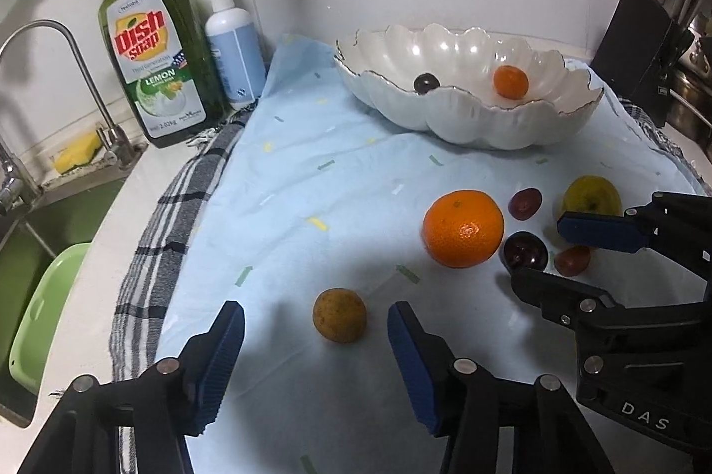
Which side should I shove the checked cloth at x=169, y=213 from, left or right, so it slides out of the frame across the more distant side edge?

Left

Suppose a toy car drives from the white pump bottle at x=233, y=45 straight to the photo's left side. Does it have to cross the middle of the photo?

No

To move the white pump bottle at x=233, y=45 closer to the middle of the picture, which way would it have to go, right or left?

Right

